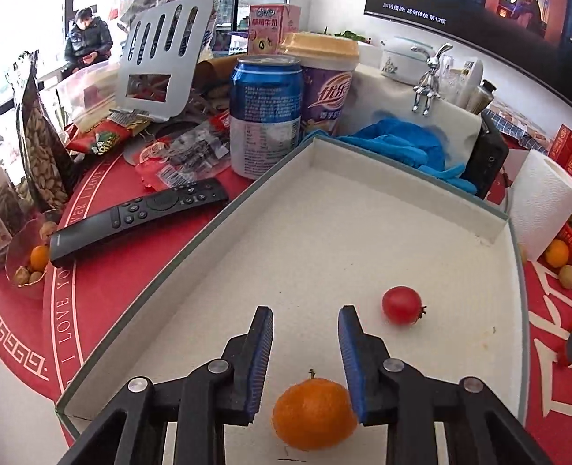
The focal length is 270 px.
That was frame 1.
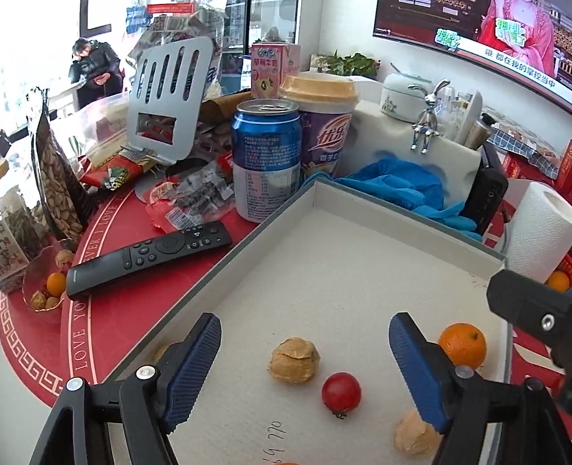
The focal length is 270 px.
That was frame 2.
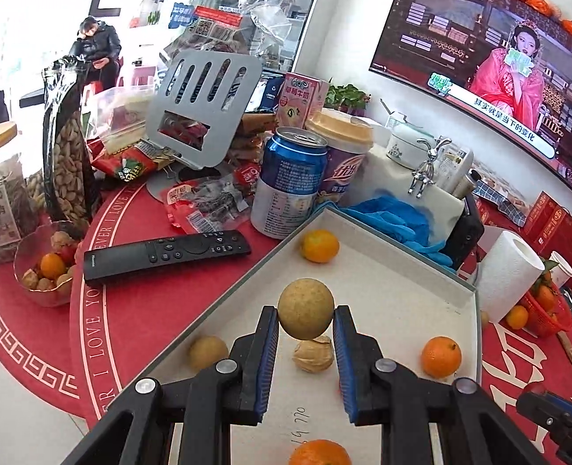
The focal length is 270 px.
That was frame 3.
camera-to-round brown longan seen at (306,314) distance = 10.6 cm.
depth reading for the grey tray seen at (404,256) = 28.1 cm.
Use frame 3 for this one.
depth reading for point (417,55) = 135.0 cm.
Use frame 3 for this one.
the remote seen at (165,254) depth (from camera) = 21.5 cm.
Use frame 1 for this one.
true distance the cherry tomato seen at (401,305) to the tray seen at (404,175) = 13.5 cm.
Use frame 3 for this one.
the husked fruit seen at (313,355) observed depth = 16.5 cm.
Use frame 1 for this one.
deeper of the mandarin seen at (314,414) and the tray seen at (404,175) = The tray.
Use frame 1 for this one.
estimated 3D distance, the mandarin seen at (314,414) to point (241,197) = 13.6 cm.
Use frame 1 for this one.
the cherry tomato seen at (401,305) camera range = 14.0 cm.
